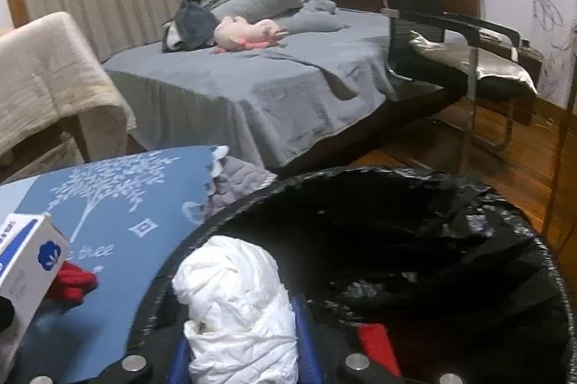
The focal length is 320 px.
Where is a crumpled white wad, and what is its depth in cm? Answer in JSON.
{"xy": [238, 313], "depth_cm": 9.0}
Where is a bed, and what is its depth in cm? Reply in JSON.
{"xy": [270, 86], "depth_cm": 85.1}
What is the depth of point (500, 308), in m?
0.20
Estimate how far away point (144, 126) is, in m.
1.55
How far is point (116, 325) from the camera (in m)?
0.24
